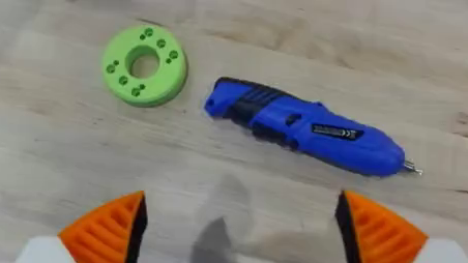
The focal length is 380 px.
**Question:** Edge to edge, how wide is the blue screwdriver? Report lengths in millimeters.
**Answer:** 51

**Question:** how long the blue screwdriver in real life
Report lengths in millimeters.
**Answer:** 227

